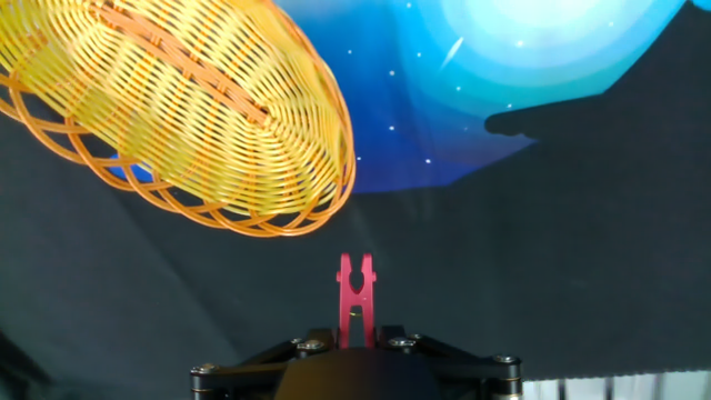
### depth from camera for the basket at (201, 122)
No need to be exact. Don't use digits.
twenty-nine centimetres

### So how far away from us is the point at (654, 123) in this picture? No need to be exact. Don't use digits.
twenty-eight centimetres

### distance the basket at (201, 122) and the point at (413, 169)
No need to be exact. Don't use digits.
thirteen centimetres

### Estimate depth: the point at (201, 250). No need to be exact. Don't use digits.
thirty-nine centimetres

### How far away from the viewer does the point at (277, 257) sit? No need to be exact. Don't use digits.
thirty-nine centimetres

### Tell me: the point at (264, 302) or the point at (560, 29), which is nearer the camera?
the point at (560, 29)

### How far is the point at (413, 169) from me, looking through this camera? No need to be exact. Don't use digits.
thirty-two centimetres

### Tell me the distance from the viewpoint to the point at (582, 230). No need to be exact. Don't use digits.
thirty-four centimetres

